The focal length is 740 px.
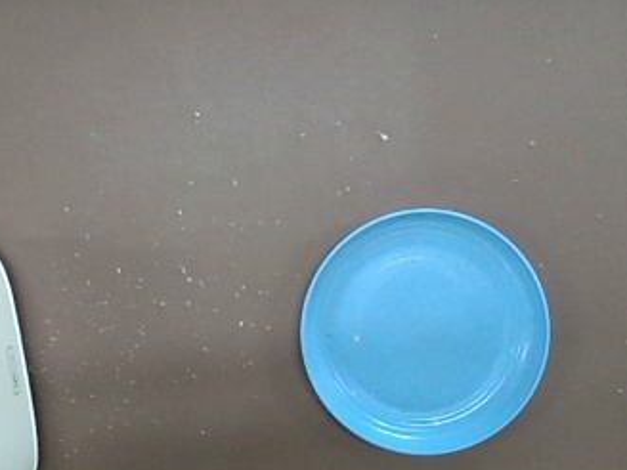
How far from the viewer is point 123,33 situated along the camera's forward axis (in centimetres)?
59.8

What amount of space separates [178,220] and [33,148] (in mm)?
136

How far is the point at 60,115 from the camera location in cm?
59.6

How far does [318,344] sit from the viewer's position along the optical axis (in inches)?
23.84

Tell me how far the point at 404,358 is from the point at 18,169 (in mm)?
356

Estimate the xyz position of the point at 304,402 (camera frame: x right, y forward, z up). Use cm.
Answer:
(-0.8, 62.2, -13.9)

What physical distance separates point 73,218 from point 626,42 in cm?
47.9

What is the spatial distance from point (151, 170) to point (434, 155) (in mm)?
234

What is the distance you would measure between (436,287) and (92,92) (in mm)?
326

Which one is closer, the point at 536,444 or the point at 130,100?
the point at 130,100

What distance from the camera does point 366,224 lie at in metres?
0.620

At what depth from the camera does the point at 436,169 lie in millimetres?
624

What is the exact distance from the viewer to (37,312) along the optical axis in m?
0.600

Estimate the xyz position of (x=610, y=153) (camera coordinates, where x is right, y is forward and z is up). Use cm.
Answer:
(24.3, 63.6, 6.7)

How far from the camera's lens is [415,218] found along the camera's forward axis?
0.606 m

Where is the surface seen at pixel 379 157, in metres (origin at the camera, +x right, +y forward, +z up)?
(0.053, 0.620, 0.064)

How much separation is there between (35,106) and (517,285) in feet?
1.380

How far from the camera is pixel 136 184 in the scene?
603 mm

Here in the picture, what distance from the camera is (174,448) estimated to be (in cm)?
61.4
